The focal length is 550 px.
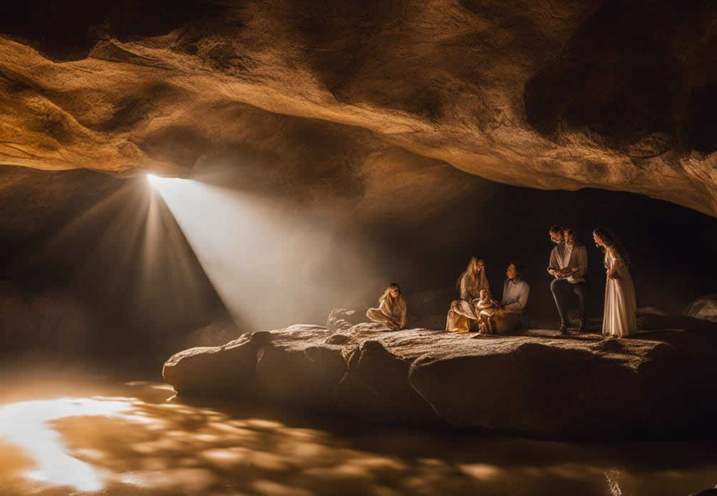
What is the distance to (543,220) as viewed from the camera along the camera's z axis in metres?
14.2

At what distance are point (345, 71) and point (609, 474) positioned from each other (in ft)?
17.1

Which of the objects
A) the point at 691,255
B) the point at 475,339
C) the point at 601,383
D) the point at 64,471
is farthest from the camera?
the point at 691,255

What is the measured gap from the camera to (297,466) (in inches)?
204

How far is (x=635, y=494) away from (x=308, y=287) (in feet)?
32.9

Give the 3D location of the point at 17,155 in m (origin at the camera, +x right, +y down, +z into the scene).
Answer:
(-5.45, -1.48, 8.72)

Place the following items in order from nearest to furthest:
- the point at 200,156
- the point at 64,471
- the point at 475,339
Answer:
the point at 64,471
the point at 475,339
the point at 200,156

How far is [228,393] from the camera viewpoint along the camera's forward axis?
8.49 metres

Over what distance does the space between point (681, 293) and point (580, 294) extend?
6.77 meters

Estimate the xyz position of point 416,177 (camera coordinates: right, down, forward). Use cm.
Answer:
(121, -146, 1127)

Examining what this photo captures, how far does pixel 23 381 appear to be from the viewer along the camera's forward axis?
9898 mm

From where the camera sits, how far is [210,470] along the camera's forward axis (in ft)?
16.4

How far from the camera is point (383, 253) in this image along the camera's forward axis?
13789 mm

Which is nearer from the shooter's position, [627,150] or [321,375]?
[627,150]

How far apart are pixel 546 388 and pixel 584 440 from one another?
665mm

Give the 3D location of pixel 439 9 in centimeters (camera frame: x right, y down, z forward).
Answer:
(88, -259, 593)

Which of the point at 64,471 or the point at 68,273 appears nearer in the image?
the point at 64,471

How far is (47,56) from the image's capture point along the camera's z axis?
6.36m

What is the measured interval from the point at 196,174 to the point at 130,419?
4906 millimetres

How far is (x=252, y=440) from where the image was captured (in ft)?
19.9

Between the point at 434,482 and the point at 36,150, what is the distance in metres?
7.76

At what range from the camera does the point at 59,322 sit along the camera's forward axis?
1400cm

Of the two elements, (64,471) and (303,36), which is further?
(303,36)
